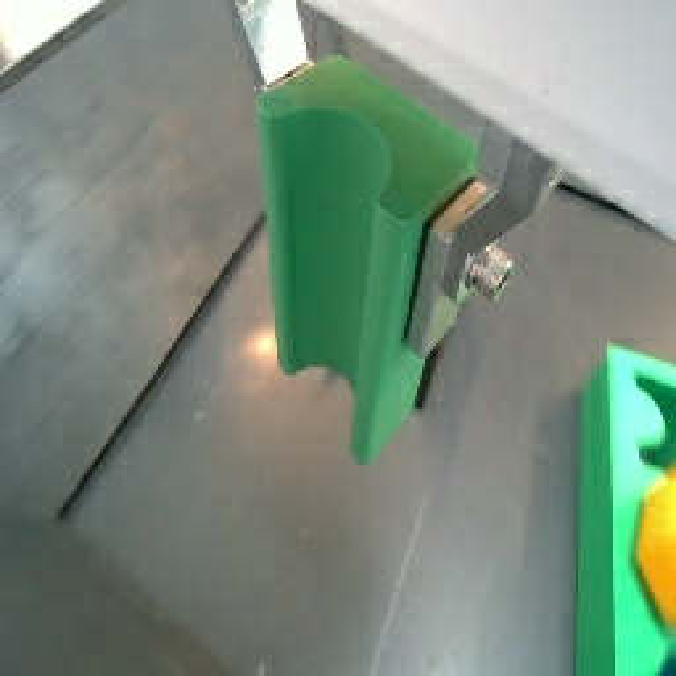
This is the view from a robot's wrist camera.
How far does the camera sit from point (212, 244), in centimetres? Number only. 42.2
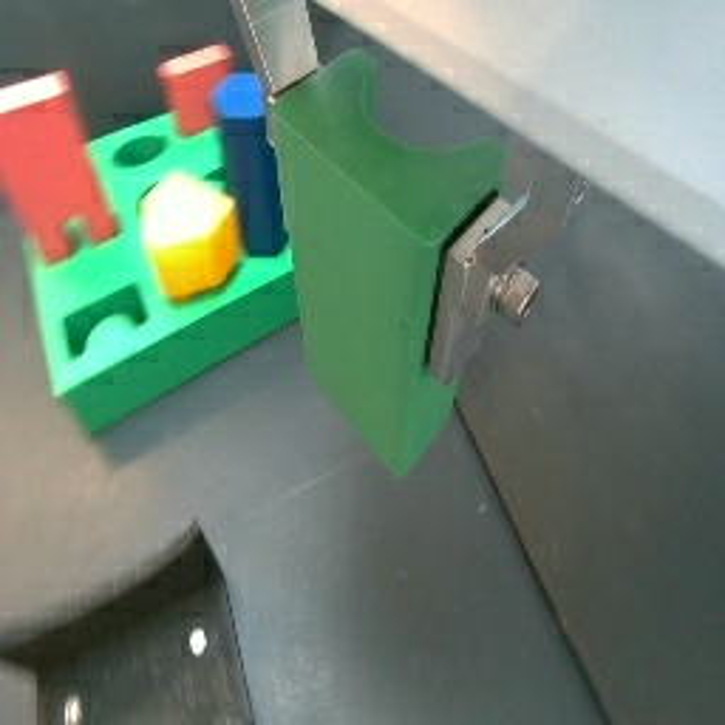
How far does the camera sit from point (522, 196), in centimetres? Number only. 9.6
